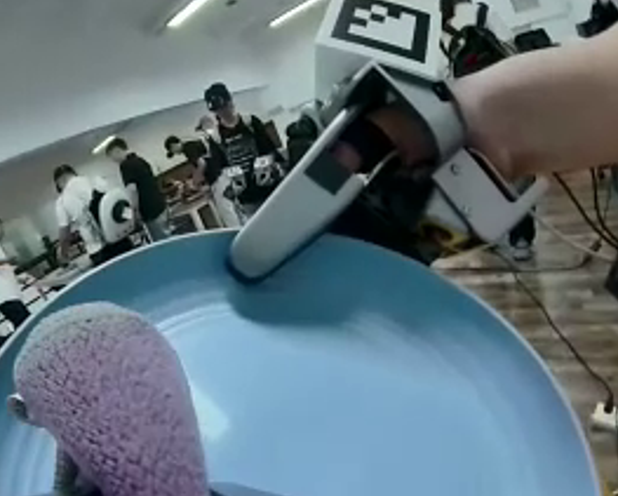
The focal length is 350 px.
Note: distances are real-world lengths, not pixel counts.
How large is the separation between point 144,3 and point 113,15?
0.461 metres

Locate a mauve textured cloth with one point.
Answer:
[137,485]

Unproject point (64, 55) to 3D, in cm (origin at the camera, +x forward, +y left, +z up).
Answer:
(361.2, 280.4, 266.0)

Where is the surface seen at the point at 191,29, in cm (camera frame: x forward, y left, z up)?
(561.5, 168.2, 384.2)

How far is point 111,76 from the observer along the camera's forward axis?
4235 millimetres

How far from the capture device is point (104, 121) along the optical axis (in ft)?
13.463

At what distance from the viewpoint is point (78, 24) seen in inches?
149.16

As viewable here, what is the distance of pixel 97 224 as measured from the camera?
2601mm

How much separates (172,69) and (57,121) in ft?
7.505

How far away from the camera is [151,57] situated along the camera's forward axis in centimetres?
486.1

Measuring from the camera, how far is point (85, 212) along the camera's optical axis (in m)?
2.532

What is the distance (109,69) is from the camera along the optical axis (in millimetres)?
4204

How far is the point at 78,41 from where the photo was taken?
3.785 meters
